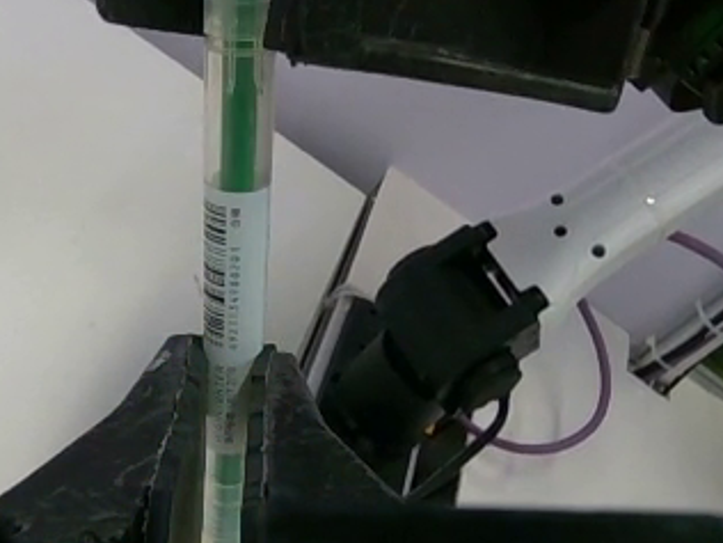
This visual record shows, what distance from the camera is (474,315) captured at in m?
0.48

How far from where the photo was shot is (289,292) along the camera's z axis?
0.63 meters

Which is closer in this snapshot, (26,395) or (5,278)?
(26,395)

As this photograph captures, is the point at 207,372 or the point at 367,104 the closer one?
the point at 207,372

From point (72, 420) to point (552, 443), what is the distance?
364mm

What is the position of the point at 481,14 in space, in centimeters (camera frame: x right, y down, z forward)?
(1.8, -4.0, 14.1)

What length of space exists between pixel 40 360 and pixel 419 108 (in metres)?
0.42

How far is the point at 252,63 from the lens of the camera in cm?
11.2

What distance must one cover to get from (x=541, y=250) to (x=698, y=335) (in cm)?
37.5

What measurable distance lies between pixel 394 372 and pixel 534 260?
10.3cm

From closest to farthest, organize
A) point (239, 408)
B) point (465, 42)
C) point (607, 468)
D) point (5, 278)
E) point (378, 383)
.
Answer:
1. point (239, 408)
2. point (465, 42)
3. point (5, 278)
4. point (378, 383)
5. point (607, 468)

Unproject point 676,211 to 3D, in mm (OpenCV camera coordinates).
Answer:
(162, -31, 486)

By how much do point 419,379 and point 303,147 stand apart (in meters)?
0.35

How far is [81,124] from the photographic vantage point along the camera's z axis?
2.020ft

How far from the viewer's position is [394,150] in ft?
2.61

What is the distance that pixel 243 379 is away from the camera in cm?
13.3

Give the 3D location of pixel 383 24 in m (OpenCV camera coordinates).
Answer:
(0.003, -0.033, 0.119)

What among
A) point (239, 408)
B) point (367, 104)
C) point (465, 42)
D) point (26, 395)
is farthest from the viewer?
point (367, 104)

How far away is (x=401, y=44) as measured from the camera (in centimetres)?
12.4

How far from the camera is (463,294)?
48.8 cm

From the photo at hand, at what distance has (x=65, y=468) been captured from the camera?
9.0 centimetres

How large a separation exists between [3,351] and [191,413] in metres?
0.39

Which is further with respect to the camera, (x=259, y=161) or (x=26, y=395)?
(x=26, y=395)
